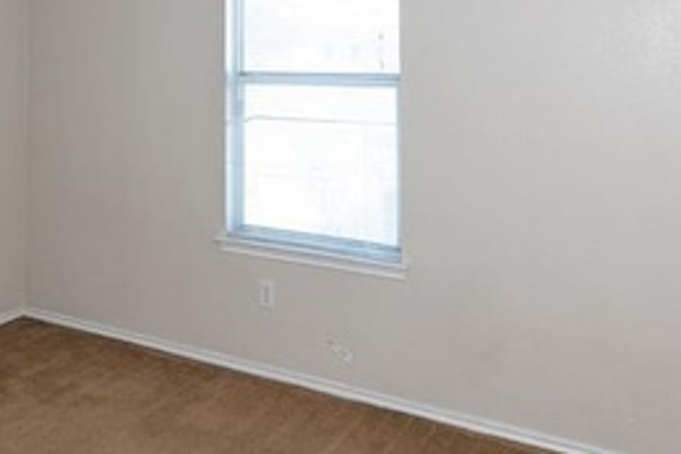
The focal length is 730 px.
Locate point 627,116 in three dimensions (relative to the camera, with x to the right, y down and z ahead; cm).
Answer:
(97, -41, 280)

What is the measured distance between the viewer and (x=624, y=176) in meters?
2.84

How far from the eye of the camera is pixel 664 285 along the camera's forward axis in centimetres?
287

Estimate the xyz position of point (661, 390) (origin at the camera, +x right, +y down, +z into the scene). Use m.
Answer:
(1.06, 0.53, 2.93)

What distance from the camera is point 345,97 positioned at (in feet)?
10.7

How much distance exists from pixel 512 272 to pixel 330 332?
0.82m

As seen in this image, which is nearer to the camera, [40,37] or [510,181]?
[510,181]

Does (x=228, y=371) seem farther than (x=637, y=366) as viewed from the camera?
Yes

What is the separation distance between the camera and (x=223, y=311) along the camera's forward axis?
3.56 meters

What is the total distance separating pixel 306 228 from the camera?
11.3ft

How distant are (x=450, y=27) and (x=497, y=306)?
3.61ft

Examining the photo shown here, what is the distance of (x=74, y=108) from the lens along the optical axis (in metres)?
3.69

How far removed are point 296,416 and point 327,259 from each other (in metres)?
0.66

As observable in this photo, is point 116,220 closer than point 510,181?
No

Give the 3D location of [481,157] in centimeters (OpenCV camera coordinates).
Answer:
(52, -29, 301)

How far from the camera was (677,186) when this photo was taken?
279 cm

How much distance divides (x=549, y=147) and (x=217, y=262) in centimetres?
155

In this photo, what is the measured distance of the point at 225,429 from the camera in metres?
2.99

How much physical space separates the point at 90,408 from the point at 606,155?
7.32 ft

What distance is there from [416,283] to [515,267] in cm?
39

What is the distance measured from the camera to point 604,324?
2.97 metres
